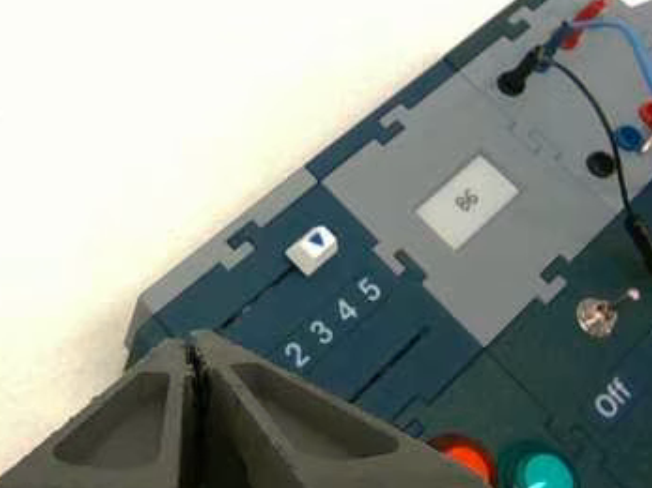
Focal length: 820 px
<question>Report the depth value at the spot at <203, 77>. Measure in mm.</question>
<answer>468 mm.</answer>
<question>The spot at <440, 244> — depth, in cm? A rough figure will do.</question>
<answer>37 cm.</answer>
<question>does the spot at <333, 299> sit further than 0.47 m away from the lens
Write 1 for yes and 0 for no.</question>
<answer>0</answer>
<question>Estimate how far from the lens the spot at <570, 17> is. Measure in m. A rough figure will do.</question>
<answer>0.44 m.</answer>
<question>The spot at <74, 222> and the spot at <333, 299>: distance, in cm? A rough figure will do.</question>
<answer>15 cm.</answer>
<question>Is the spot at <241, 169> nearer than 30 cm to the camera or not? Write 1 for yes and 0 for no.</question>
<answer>0</answer>
